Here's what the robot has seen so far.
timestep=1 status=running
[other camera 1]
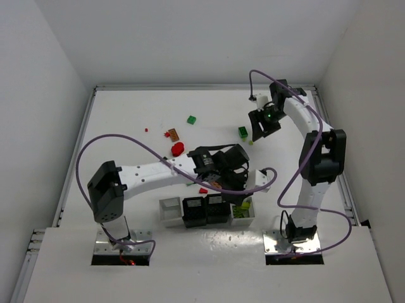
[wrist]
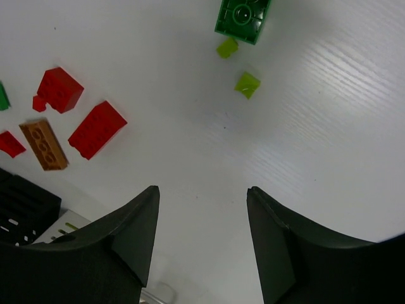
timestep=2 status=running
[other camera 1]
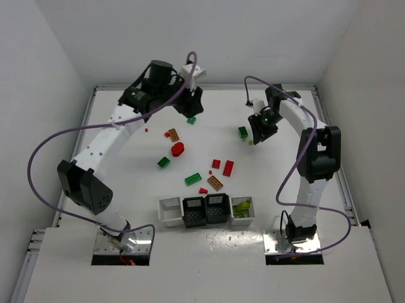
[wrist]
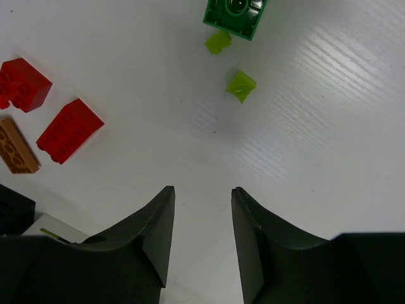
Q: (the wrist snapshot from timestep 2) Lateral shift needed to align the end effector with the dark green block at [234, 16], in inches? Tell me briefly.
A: Roughly 0.8 in right.
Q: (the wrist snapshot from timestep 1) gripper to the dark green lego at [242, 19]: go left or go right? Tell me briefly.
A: From what I can see, right.
